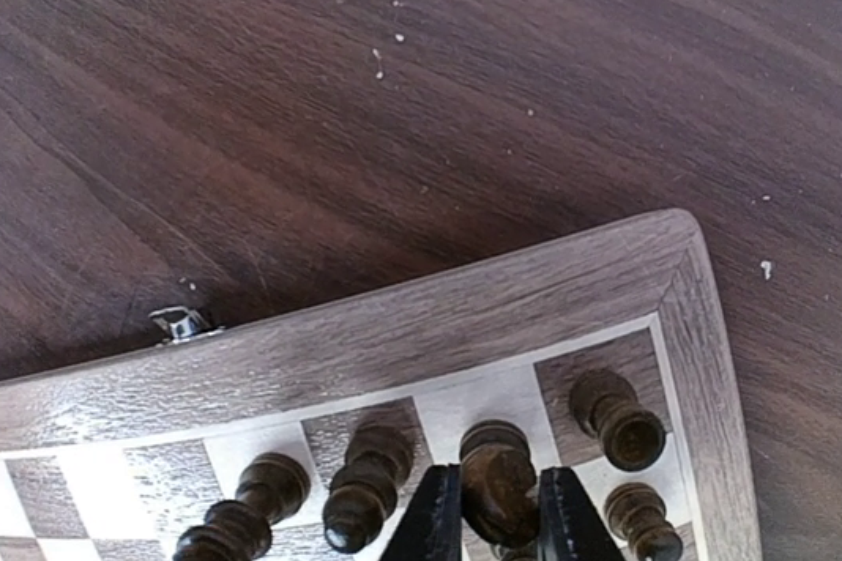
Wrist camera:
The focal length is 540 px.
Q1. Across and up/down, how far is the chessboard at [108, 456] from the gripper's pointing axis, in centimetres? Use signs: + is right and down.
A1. (-12, 3)

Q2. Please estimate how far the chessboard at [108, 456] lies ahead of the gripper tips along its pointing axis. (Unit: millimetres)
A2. 16

